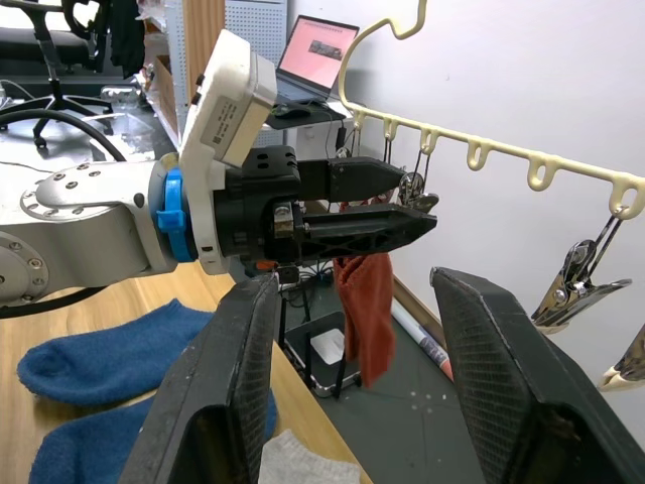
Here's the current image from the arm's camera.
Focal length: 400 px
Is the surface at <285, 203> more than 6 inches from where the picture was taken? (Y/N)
Y.
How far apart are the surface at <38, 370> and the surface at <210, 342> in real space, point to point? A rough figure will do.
37 centimeters.
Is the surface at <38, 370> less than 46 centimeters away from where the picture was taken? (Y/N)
Y.
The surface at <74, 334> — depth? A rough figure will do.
40 centimeters.
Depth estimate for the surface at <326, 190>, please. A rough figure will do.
23 centimeters.
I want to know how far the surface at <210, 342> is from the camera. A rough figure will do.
7 centimeters.
